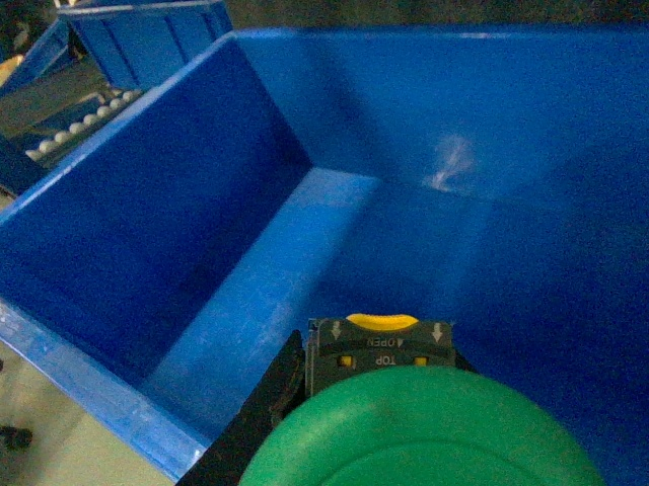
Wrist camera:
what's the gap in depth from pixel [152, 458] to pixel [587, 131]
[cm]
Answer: 15.9 centimetres.
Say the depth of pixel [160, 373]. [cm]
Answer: 38.3 centimetres.
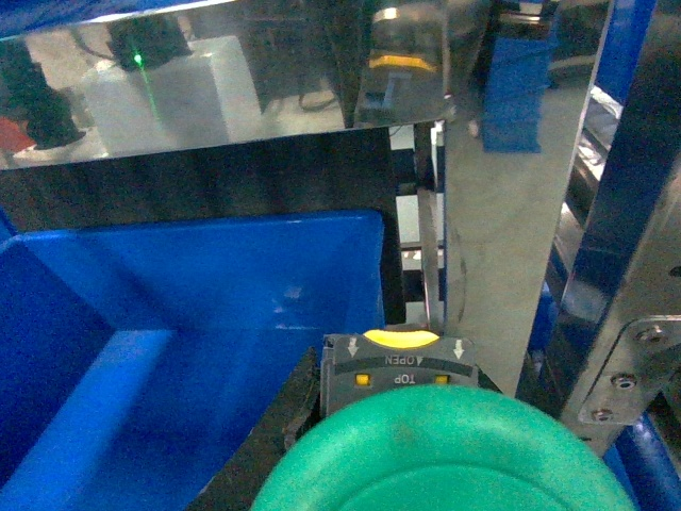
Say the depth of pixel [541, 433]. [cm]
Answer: 6.2 centimetres.
